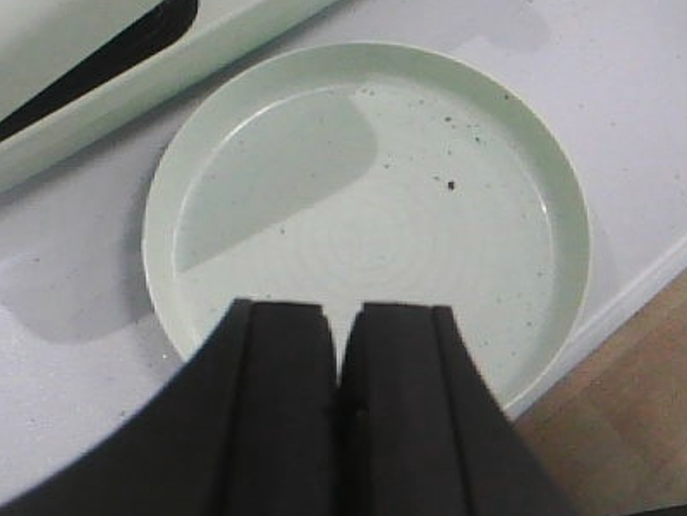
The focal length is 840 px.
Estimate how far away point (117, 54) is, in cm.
34.4
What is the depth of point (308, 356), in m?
0.102
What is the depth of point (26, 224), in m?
0.371
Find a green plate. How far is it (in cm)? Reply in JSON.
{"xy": [351, 174], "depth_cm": 37.8}
